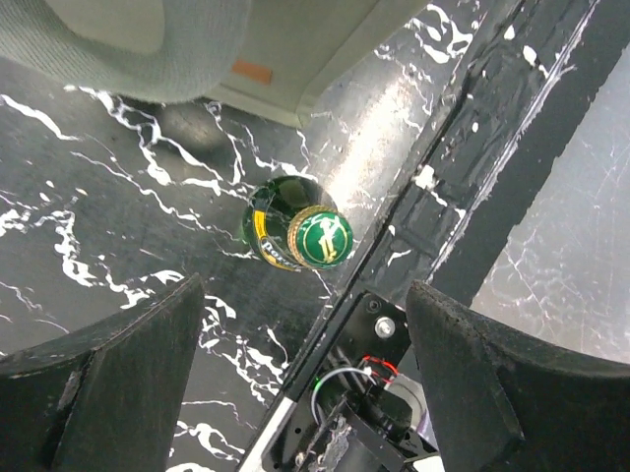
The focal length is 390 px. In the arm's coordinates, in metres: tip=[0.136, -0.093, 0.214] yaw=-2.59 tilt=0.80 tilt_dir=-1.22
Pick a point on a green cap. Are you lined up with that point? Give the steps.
Green cap: pixel (320, 233)
Spot straight below the gripper: (279, 260)
Error right in the image ≈ 0.010 m
Error up in the image ≈ 0.020 m
Image right, in the arm's axes = (cos(yaw), sin(yaw)) = (cos(-2.59), sin(-2.59)) = (-0.852, -0.524)
Image up, in the arm's axes = (-sin(yaw), cos(yaw)) = (0.524, -0.852)
Move = error right · image right + error up · image up = 0.010 · (-0.852, -0.524) + 0.020 · (0.524, -0.852) = (0.002, -0.022) m
Goal = tip + move = (0.136, -0.093) + (0.002, -0.022) = (0.138, -0.115) m
Length of the move = √(0.002² + (-0.022)²) = 0.022 m
Lined up (within 0.02 m)? 0.022 ≥ 0.02, so no
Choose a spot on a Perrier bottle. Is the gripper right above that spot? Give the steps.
Perrier bottle: pixel (293, 226)
Spot straight below the gripper: (279, 260)
Error right in the image ≈ 0.001 m
Error up in the image ≈ 0.022 m
Image right, in the arm's axes = (cos(yaw), sin(yaw)) = (cos(-2.59), sin(-2.59)) = (-0.852, -0.524)
Image up, in the arm's axes = (-sin(yaw), cos(yaw)) = (0.524, -0.852)
Move = error right · image right + error up · image up = 0.001 · (-0.852, -0.524) + 0.022 · (0.524, -0.852) = (0.011, -0.019) m
Goal = tip + move = (0.136, -0.093) + (0.011, -0.019) = (0.147, -0.112) m
Length of the move = √(0.011² + (-0.019)²) = 0.022 m
Lined up (within 0.02 m)? 0.022 ≥ 0.02, so no
